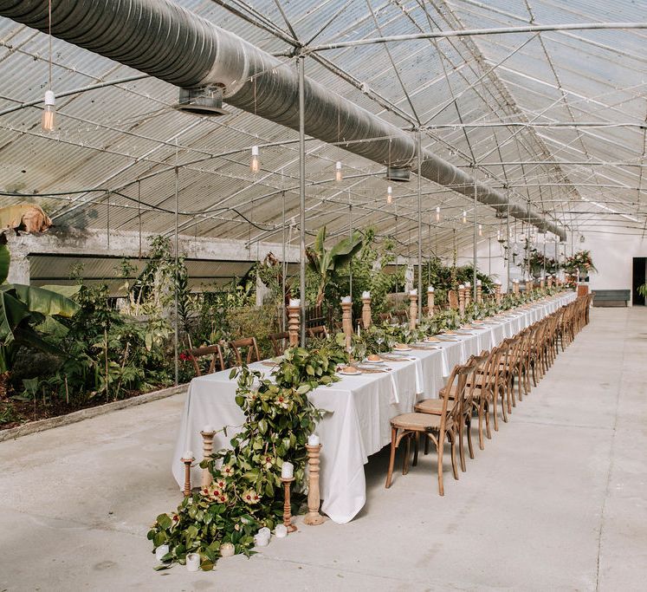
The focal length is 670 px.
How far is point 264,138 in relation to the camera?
10664mm

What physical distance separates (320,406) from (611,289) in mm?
27597

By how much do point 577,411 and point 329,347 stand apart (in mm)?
3262

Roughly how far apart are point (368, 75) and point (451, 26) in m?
1.42

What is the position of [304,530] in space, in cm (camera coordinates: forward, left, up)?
(352, 10, -124)

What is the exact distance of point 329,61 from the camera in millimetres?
8570

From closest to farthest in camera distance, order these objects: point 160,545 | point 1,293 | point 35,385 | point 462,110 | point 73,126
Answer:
point 160,545, point 1,293, point 35,385, point 73,126, point 462,110

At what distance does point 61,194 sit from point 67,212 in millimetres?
829

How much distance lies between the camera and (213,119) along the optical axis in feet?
30.4

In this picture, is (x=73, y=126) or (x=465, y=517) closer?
(x=465, y=517)

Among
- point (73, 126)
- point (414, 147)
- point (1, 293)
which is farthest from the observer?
point (414, 147)

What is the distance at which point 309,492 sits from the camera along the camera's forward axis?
3635 mm

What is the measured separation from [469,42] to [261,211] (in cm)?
614

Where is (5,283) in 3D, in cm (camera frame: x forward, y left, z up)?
(576, 275, 11)

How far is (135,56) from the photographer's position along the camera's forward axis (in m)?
4.27

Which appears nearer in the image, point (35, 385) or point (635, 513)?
point (635, 513)

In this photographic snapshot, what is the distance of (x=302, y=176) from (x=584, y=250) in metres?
26.5

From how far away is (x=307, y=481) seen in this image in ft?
12.4

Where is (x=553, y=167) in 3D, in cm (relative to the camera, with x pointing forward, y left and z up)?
(2034, -705, 392)

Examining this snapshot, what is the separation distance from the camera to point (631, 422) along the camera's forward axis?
6059 millimetres

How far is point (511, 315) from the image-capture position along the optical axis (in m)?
10.5

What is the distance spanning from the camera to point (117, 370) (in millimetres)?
7012

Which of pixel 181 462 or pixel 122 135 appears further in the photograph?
pixel 122 135
